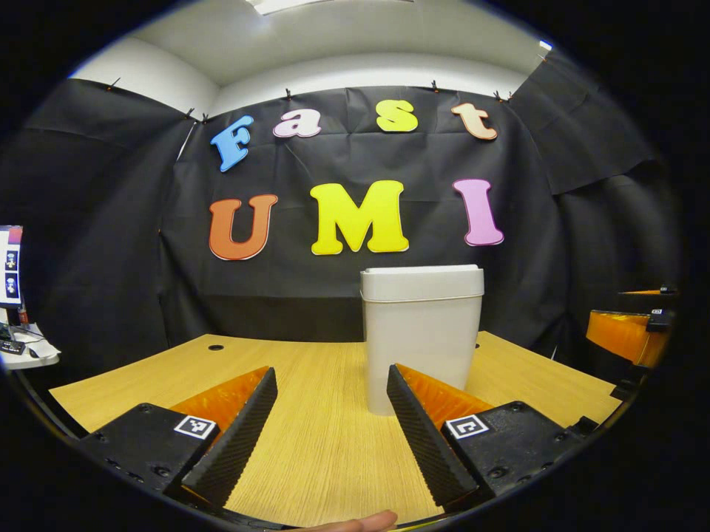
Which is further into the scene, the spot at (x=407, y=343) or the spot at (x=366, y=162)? spot at (x=366, y=162)
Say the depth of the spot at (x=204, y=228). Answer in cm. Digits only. 78.9
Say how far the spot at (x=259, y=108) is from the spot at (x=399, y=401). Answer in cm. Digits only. 139.1
